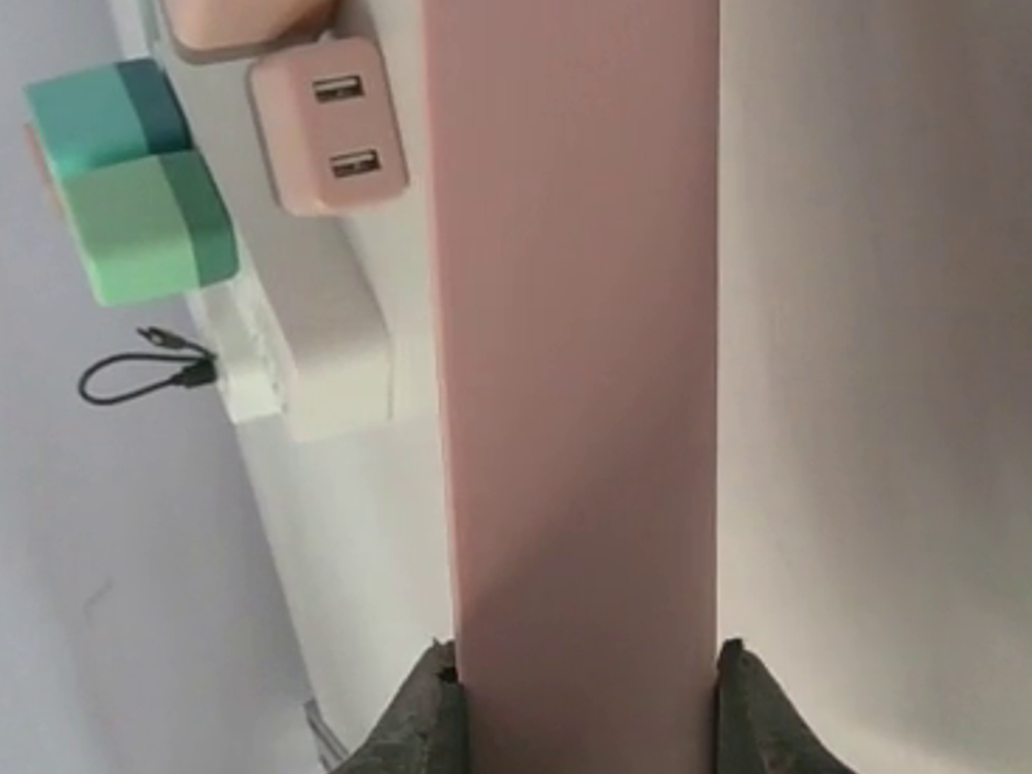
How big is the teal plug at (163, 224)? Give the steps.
Real span ≈ 4.7 cm
Edge pixels: (77, 246), (227, 209)
Span in the image = √((227 − 77)² + (246 − 209)²) = 154 px
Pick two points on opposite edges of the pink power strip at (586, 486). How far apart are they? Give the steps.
Real span ≈ 2.5 cm
Edge pixels: (448, 486), (712, 486)
Span in the image = 712 − 448 = 264 px
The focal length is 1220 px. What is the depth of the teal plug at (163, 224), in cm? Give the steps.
Depth = focal length × real span ÷ span in the image = 1220 × 4.7 ÷ 154 = 37.2 cm
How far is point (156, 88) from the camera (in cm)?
40.9
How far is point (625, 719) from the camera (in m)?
0.12
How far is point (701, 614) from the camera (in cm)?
11.9
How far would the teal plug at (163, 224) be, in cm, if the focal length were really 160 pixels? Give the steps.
Depth = focal length × real span ÷ span in the image = 160 × 4.7 ÷ 154 = 4.9 cm
